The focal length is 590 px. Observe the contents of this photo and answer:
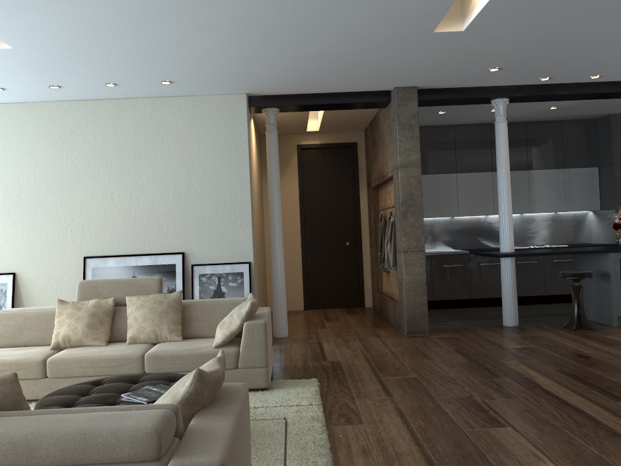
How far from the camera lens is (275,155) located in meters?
7.40

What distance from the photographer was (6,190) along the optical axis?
6.87 m

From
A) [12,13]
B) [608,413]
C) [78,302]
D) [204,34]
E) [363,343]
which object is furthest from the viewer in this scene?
[363,343]

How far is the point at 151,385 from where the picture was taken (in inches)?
146

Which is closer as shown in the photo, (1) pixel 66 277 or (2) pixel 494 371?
(2) pixel 494 371

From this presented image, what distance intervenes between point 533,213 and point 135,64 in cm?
728

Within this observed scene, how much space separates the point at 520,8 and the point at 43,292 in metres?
5.86

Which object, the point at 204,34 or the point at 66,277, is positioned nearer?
the point at 204,34

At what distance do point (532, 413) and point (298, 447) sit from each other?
5.42 feet

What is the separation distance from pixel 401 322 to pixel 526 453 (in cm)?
397

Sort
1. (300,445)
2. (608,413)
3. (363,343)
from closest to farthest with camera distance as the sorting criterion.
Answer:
(300,445) → (608,413) → (363,343)

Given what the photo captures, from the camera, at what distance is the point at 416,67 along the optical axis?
6.23 meters

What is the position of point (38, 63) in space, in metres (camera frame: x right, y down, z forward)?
(-2.55, -1.59, 5.45)

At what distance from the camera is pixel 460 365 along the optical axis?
17.9 ft

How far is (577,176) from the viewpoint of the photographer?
32.2ft

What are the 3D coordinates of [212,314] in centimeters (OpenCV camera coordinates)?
(-89, 74, 534)

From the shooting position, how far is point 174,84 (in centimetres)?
644

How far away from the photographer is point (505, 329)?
7.27 metres

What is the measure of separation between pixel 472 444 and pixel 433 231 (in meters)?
6.86

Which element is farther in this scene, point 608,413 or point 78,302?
point 78,302

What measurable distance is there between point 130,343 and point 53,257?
7.98 ft

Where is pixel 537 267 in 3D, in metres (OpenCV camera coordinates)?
(3.61, 0.55, 9.37)

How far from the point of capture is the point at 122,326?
527 cm
